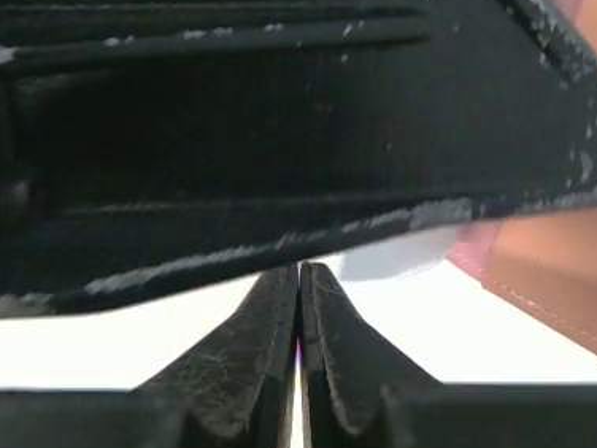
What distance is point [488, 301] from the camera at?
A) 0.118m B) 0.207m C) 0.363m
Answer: B)
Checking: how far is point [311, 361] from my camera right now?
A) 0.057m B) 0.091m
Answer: B)
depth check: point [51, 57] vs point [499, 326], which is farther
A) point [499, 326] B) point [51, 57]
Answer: A)
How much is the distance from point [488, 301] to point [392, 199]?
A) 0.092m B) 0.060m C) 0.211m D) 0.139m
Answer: D)
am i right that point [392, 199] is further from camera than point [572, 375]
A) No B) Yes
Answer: A)
